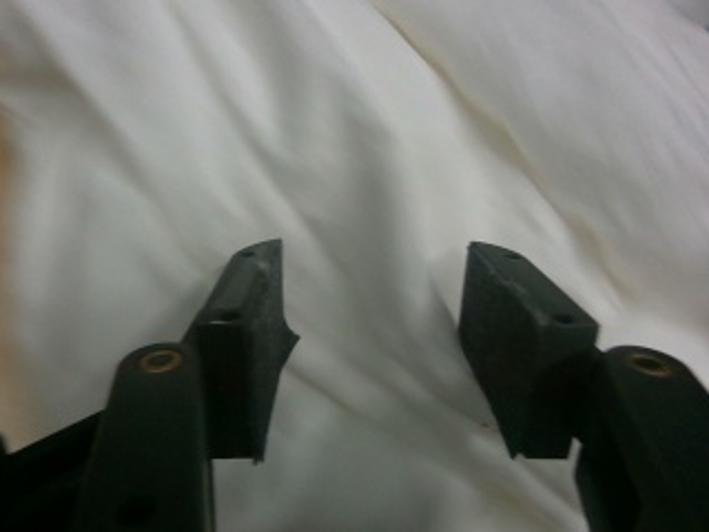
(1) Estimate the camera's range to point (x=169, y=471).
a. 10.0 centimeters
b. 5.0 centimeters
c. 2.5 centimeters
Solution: b.
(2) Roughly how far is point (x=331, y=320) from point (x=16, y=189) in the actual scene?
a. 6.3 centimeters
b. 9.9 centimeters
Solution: b.
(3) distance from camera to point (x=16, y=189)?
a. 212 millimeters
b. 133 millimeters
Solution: b.
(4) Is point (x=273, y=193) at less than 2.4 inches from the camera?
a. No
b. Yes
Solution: a.
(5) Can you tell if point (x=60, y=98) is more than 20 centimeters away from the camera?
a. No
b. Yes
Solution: a.
